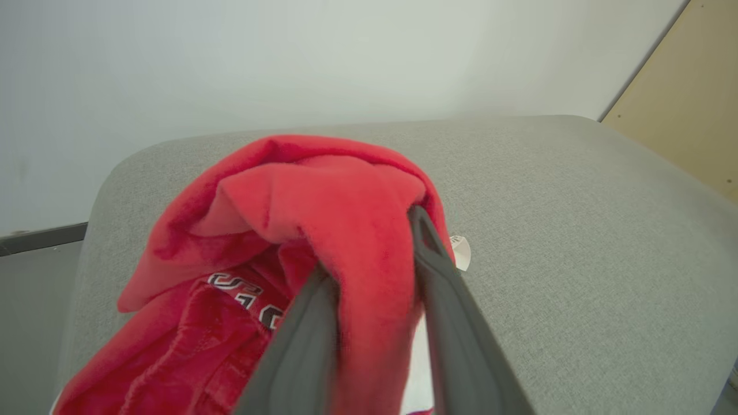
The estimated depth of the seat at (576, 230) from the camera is 311 mm.
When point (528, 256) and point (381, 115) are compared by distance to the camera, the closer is point (528, 256).
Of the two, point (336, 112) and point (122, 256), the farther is point (336, 112).
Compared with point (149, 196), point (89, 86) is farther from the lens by 158 mm.
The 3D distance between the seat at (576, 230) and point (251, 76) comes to 586 mm.
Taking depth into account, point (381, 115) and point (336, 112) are 120 mm apart.
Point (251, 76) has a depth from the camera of 535 mm.
